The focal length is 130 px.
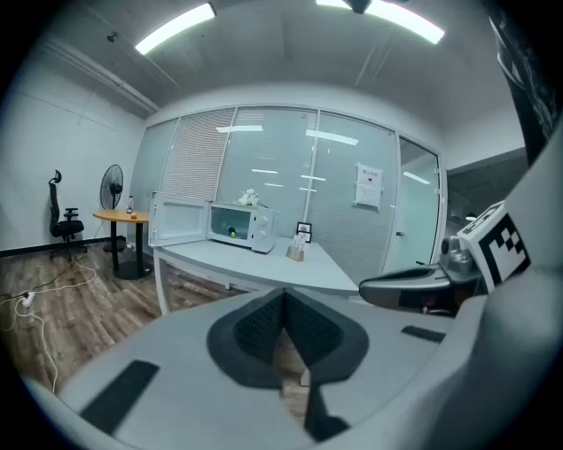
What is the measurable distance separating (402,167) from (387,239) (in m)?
0.968

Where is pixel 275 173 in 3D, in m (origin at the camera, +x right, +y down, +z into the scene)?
(-0.069, -0.579, 1.430)

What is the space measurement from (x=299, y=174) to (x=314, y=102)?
1.053 metres

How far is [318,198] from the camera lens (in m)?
1.403

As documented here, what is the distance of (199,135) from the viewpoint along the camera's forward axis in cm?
150.6

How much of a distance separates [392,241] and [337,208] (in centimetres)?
81.2

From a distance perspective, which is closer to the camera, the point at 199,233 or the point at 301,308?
the point at 301,308

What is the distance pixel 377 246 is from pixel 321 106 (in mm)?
1865

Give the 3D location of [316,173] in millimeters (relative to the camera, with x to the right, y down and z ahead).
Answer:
(389, -571, 1389)

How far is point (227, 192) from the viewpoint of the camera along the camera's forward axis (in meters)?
1.492

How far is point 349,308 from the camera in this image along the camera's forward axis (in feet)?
0.231

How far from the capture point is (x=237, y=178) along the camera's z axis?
147.3cm

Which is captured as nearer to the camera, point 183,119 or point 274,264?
point 274,264

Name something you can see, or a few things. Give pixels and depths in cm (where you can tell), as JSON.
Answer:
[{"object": "food", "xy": [232, 233], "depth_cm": 79.1}, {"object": "microwave", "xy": [246, 222]}]

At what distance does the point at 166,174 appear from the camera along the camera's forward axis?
1579 mm

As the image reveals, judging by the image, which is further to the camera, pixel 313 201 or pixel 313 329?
pixel 313 201

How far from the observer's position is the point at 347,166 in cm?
135.4

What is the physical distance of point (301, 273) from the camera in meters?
0.540
